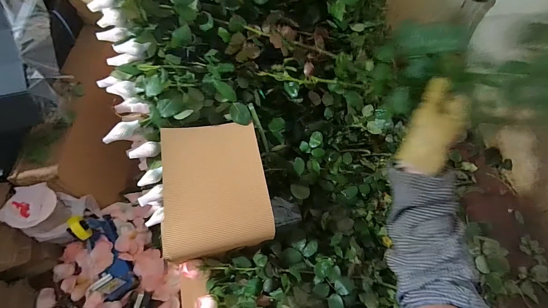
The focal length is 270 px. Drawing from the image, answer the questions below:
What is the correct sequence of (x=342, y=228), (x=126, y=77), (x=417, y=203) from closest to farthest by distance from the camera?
(x=417, y=203), (x=126, y=77), (x=342, y=228)

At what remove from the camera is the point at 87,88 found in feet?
2.43

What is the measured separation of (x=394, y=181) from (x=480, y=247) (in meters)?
0.54

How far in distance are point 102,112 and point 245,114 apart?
0.42 meters

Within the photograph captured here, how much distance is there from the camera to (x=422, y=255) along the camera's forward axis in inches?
15.73

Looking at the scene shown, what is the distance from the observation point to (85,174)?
0.69 meters

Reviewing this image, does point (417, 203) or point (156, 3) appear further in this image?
point (156, 3)

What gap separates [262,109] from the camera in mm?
692

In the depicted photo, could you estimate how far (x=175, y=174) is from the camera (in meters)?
0.57

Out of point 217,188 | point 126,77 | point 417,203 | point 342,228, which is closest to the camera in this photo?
point 417,203

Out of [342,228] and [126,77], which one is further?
[342,228]

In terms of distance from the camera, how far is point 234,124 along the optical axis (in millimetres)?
649

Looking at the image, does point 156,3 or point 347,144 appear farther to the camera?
point 347,144

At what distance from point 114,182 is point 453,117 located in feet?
2.70

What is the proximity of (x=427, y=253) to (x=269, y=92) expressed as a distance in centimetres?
48.8

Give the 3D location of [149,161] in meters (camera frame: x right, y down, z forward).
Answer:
(-0.300, 0.018, 0.648)

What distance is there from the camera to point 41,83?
1.700 ft

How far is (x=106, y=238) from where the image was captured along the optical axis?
2.209 feet

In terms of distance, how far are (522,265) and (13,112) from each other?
4.309 feet

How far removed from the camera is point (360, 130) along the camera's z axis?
82.1 cm

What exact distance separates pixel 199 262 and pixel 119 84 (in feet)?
1.48

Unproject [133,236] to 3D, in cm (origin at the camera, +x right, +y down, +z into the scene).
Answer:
(-36.6, 21.6, 70.1)

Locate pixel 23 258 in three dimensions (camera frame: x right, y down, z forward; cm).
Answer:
(-52.3, 21.8, 56.2)
